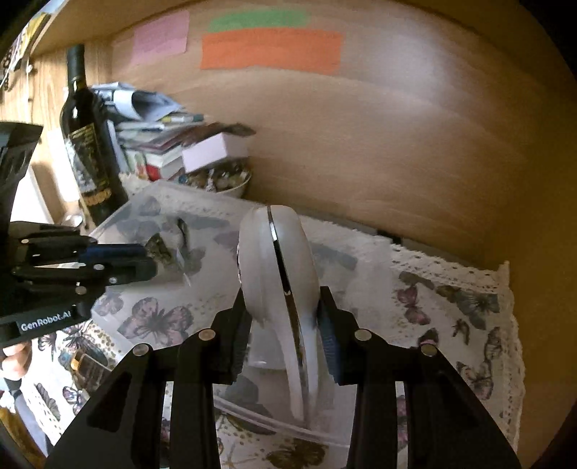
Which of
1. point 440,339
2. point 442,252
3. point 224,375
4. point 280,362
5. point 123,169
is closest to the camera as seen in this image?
point 224,375

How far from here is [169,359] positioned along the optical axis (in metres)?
0.066

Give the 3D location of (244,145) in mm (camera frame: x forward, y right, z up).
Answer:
(305, -57, 138)

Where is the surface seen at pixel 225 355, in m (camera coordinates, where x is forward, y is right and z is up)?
(0.069, -0.020, -0.041)

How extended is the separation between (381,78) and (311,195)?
20.1 cm

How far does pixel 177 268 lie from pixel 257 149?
0.677ft

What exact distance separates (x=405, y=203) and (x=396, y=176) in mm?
44

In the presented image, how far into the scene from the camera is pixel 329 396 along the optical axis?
0.466 feet

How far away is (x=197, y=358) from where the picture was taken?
64mm

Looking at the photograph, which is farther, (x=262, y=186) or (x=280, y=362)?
(x=262, y=186)

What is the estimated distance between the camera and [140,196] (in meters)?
0.201

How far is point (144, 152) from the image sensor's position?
0.800 feet

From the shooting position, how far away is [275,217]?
0.370 feet

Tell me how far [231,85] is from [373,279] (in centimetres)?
32.2

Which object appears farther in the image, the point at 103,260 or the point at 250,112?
the point at 250,112

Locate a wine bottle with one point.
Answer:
(88, 144)

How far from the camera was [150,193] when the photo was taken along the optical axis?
0.213 meters

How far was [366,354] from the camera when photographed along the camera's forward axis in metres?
0.067
